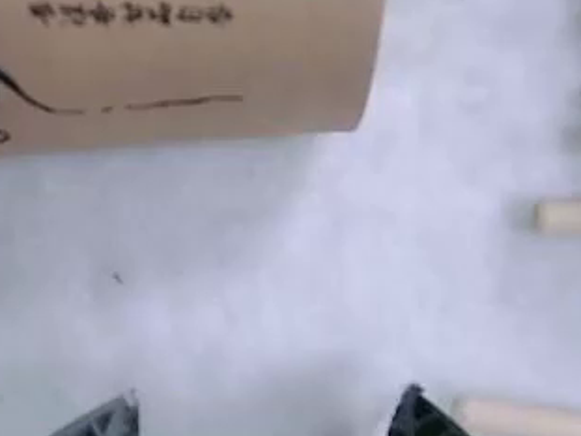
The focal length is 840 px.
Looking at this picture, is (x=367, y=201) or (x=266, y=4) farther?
(x=367, y=201)

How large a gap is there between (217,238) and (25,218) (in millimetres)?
39

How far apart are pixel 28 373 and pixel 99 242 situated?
0.096ft

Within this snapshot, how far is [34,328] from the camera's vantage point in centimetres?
15.8

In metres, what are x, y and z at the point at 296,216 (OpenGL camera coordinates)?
(0.001, 0.000, -0.160)

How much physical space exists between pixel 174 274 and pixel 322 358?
1.26 inches

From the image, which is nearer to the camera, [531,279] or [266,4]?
[266,4]

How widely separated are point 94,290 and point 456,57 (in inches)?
3.17

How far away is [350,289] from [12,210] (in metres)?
0.07

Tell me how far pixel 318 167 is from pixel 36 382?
0.07 m

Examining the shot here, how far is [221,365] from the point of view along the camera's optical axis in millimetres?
157

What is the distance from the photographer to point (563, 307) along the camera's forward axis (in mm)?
153

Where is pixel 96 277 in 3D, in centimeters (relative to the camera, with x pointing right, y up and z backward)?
(-3.8, -1.2, -16.1)

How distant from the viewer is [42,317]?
158mm

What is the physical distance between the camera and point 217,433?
15.2 centimetres

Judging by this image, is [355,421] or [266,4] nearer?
[266,4]

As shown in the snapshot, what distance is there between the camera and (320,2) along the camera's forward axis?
4.05 inches

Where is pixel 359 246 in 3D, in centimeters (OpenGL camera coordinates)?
(1.3, -0.5, -15.8)

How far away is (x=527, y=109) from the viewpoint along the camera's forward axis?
15.9 cm

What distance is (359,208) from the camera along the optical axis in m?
0.16

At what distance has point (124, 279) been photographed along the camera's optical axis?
16.0 centimetres
